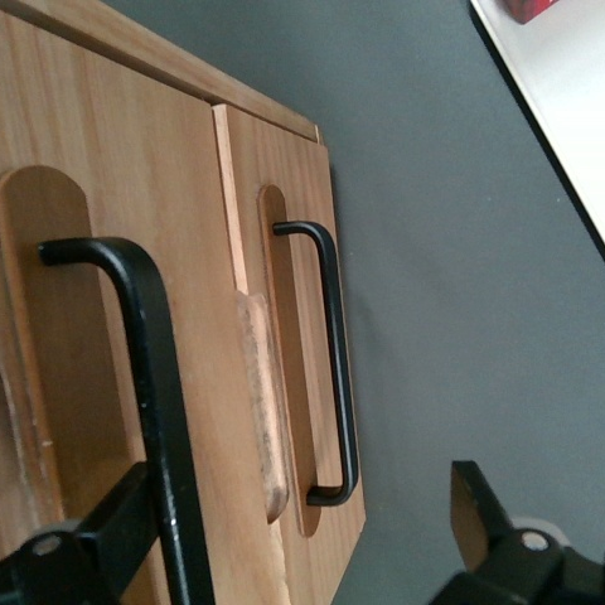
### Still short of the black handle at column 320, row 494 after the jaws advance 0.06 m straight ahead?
Yes

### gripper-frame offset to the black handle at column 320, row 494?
Right by 0.001 m, down by 0.079 m and forward by 0.127 m

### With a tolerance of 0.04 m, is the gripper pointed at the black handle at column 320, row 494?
No

